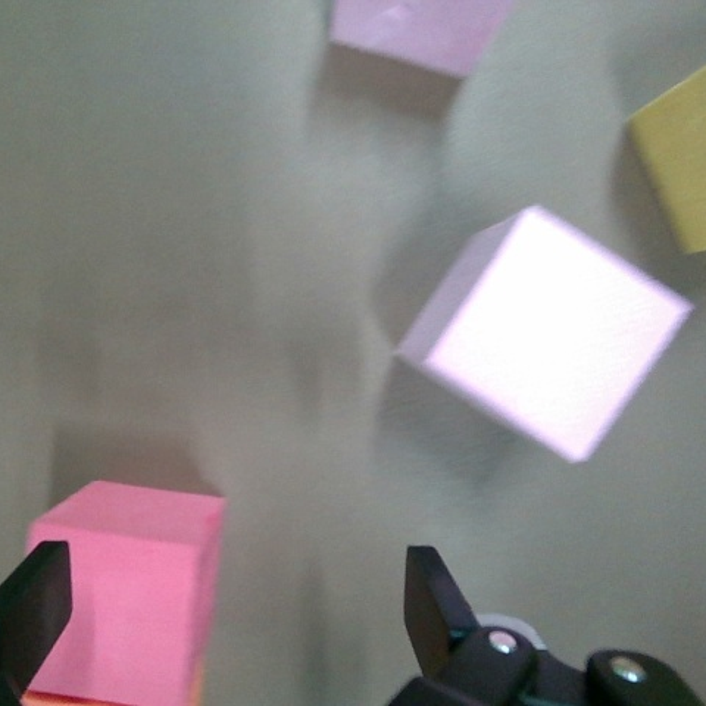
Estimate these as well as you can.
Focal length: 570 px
For alignment with the pale pink block at [439, 36], what lateral step should the arm take? Give it in inches.
right 2.9
Please say whether the yellow block at [687, 133] lies to the right of the robot's hand. (yes/no)
Yes
Determine, in the wrist camera frame, whether the TCP must shift up or down to point straight at the yellow block at [687, 133].
up
